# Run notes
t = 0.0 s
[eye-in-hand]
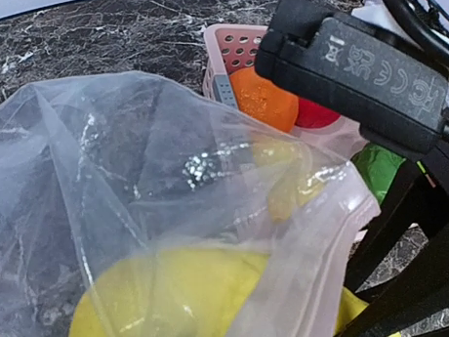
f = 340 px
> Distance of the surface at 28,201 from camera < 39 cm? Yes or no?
yes
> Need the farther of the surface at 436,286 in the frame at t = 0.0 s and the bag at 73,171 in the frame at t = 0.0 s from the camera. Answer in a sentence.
Between the surface at 436,286 in the frame at t = 0.0 s and the bag at 73,171 in the frame at t = 0.0 s, the more distant from the lens is the bag at 73,171 in the frame at t = 0.0 s.
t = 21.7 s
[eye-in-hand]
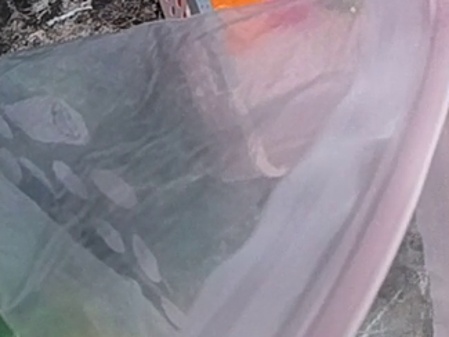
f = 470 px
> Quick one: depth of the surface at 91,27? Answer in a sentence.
The camera sees the surface at 91,27 at a depth of 36.7 cm.
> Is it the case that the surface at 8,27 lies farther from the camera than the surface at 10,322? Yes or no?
yes
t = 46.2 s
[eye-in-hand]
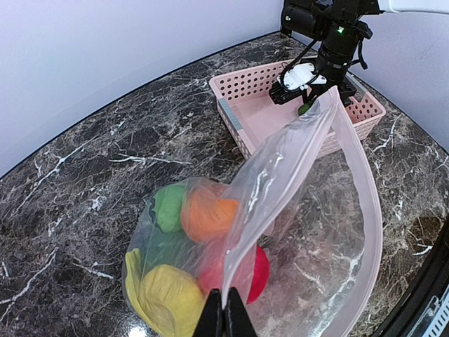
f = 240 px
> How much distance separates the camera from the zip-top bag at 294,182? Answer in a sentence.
Relative to the camera, the zip-top bag at 294,182 sits at a depth of 11.0 cm.
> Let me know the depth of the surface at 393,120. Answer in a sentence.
Relative to the camera, the surface at 393,120 sits at a depth of 47.2 cm.
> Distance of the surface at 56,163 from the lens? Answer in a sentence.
From the lens, the surface at 56,163 is about 45.8 cm away.
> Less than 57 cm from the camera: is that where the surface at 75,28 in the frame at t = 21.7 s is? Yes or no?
yes
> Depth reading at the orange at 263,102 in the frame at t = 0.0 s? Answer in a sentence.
Relative to the camera, the orange at 263,102 in the frame at t = 0.0 s sits at a depth of 27.5 cm.
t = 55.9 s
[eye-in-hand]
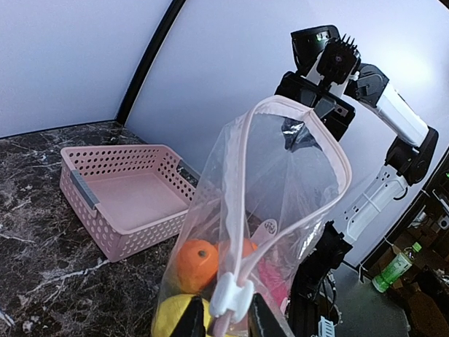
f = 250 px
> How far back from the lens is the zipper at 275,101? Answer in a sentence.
The camera is separated from the zipper at 275,101 by 19.5 cm.
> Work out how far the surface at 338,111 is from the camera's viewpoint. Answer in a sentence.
The surface at 338,111 is at a depth of 28.2 cm.
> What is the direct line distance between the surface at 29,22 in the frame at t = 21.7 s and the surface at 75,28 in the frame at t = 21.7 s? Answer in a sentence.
The surface at 29,22 in the frame at t = 21.7 s and the surface at 75,28 in the frame at t = 21.7 s sit about 3.8 cm from each other.
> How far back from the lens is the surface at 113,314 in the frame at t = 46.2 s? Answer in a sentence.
Seen from the camera, the surface at 113,314 in the frame at t = 46.2 s lies at a depth of 29.8 cm.
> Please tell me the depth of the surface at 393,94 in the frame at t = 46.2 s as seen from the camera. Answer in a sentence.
The surface at 393,94 in the frame at t = 46.2 s appears at a camera distance of 55.0 cm.
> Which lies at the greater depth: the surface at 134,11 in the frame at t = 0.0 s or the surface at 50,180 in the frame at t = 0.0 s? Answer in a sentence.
Out of the surface at 134,11 in the frame at t = 0.0 s and the surface at 50,180 in the frame at t = 0.0 s, the one further from the camera is the surface at 134,11 in the frame at t = 0.0 s.
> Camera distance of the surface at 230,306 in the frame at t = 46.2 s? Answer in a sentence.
The camera is separated from the surface at 230,306 in the frame at t = 46.2 s by 7.5 cm.
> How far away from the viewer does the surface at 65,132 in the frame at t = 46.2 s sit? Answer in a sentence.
The distance from the camera to the surface at 65,132 in the frame at t = 46.2 s is 50.7 cm.
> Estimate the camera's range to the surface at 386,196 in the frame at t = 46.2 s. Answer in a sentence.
Seen from the camera, the surface at 386,196 in the frame at t = 46.2 s lies at a depth of 37.2 cm.
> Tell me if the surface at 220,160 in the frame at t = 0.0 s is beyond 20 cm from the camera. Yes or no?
yes
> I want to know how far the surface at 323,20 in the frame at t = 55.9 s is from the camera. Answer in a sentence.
The surface at 323,20 in the frame at t = 55.9 s sits 62.1 cm from the camera.
